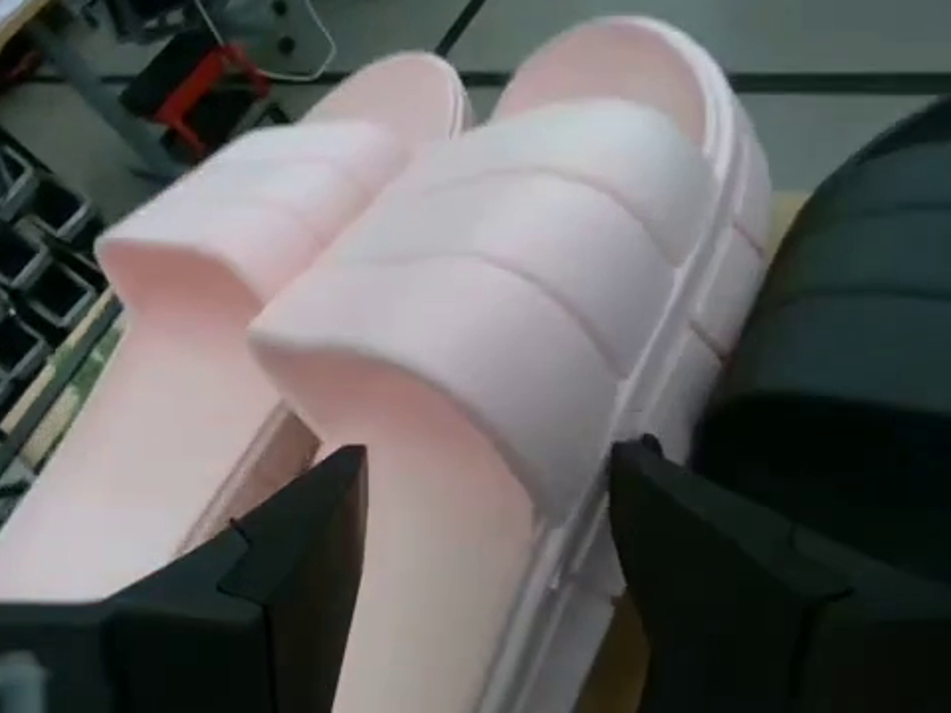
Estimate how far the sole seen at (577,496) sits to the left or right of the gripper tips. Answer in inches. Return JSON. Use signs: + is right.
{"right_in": 0.7}
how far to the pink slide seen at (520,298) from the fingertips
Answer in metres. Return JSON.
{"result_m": 0.032}
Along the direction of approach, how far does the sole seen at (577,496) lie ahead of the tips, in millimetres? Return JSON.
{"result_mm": 6}
